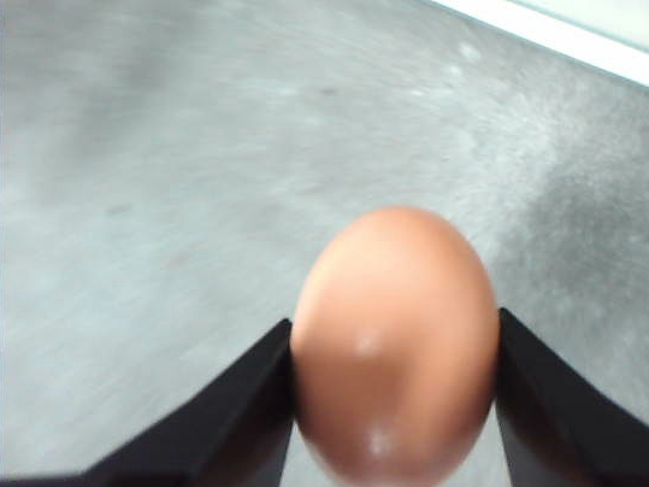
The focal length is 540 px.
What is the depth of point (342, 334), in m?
0.100
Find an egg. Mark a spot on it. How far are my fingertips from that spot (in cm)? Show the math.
Where the fingertips would meet: at (395, 331), depth ≈ 12.3 cm
Egg: at (396, 329), depth ≈ 9.9 cm
Ahead = object depth - fingertip depth = 9.9 - 12.3 = -2.4 cm
Right of the fingertips ≈ 0.0 cm
Down from the fingertips ≈ -0.6 cm
Total distance = √(ahead² + right² + down²) = √((-2.4)² + 0.0² + (-0.6)²) = 2.5 cm
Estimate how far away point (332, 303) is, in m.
0.104
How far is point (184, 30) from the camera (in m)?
0.289
